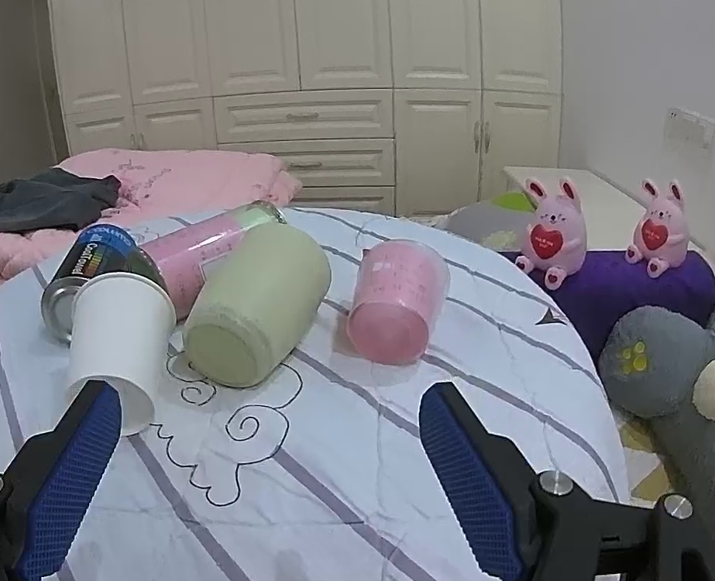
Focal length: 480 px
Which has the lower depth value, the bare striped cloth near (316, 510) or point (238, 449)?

the bare striped cloth near (316, 510)

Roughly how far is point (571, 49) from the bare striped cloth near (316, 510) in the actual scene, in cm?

209.6 cm

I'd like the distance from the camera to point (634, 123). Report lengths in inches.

53.7 in

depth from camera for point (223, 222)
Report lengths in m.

0.376 m

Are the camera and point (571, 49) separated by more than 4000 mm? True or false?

false

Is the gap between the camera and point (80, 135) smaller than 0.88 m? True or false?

false

